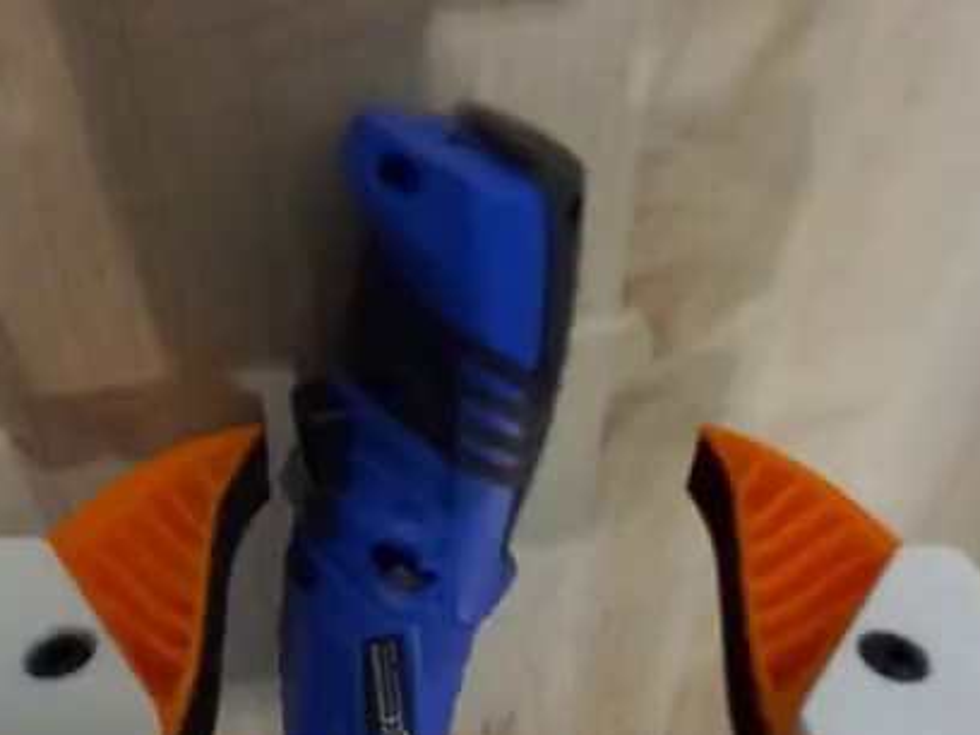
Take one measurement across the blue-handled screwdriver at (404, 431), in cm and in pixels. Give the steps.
Real size ~ 5.1 cm
Opposite edges: (294, 409), (539, 459)
Size in pixels = sqrt((539 - 294)**2 + (459 - 409)**2) = 250 px
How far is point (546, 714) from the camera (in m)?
0.323
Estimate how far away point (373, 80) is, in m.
0.163
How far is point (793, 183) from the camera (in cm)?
20.4
